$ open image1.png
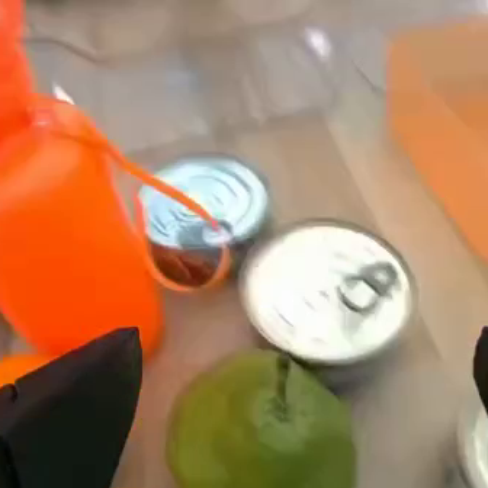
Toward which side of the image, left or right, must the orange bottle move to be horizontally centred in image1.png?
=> right
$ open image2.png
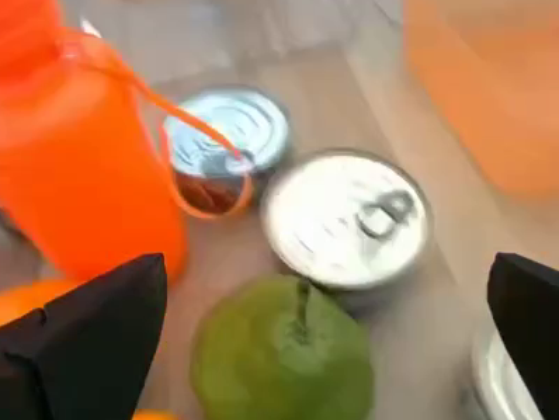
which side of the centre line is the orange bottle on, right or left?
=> left
